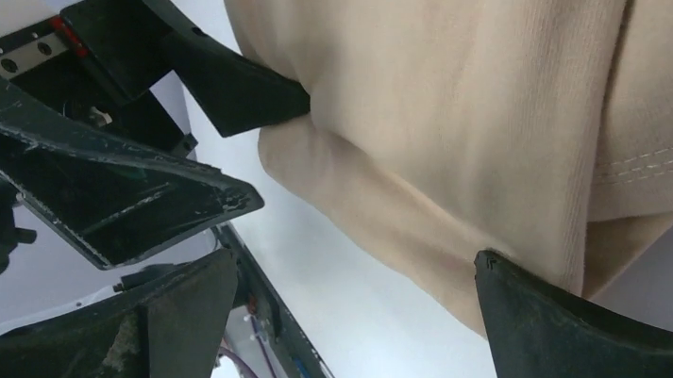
Q1. How far is the tan cloth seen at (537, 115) displaced sideways from the gripper fingers? Roughly is fine. Reply in plain English.
A1. It's 47 millimeters right.

